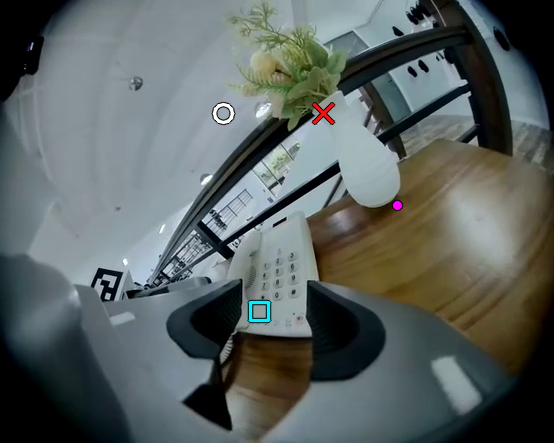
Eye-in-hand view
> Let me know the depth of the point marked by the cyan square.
17.7 centimeters
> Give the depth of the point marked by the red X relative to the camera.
17.5 centimeters
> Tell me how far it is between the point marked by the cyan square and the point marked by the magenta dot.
30.2 centimeters
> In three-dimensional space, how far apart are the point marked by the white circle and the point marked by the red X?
503.6 centimeters
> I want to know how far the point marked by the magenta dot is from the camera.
19.0 centimeters
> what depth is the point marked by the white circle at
348.6 centimeters
